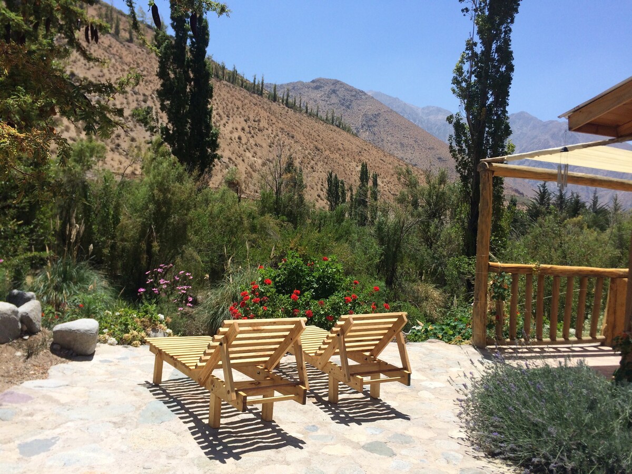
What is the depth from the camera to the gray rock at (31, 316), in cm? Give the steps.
Opposite edges: (31, 300), (31, 334)
Physical size parallel to the image plane ≈ 36.4 cm
Size in pixels = 334 − 300 = 34 px
Focal length ≈ 510 px
Distance = focal length × physical size / size in pixels = 510 × 36.4 / 34 = 546.0 cm
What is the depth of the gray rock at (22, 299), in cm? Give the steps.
Opposite edges: (7, 295), (36, 299)
Physical size parallel to the image plane ≈ 33.5 cm
Size in pixels = √((36 − 7)² + (299 − 295)²) = 29 px
Distance = focal length × physical size / size in pixels = 510 × 33.5 / 29 = 589.1 cm
